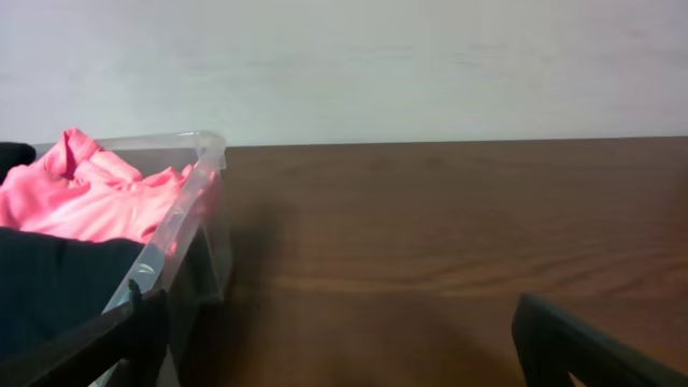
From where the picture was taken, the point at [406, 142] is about 0.606 m away.
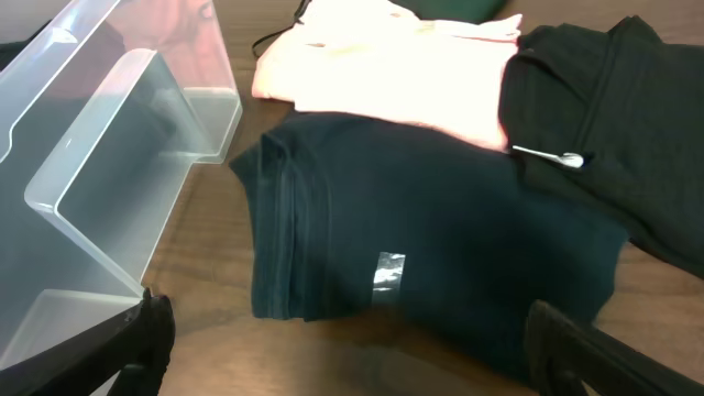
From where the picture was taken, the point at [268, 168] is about 0.205 m away.
